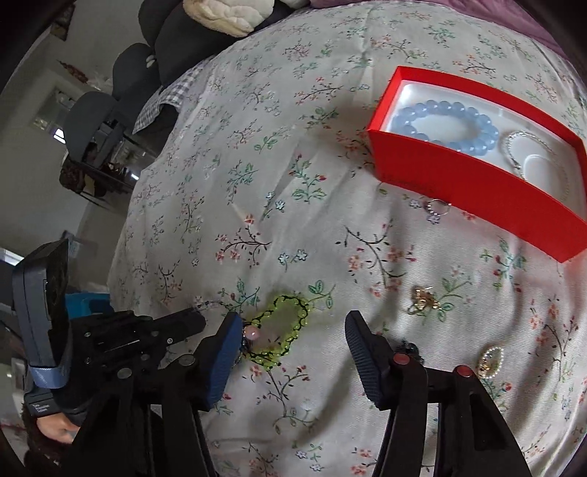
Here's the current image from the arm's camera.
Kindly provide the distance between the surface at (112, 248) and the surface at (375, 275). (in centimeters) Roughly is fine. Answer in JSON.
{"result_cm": 287}
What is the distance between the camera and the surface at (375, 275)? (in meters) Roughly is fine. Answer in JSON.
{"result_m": 0.15}
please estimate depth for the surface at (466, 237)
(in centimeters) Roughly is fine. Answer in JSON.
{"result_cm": 12}
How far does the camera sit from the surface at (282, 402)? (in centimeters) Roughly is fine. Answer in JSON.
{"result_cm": 14}
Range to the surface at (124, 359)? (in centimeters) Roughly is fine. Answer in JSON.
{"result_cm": 11}
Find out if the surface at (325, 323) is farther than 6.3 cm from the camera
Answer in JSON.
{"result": true}
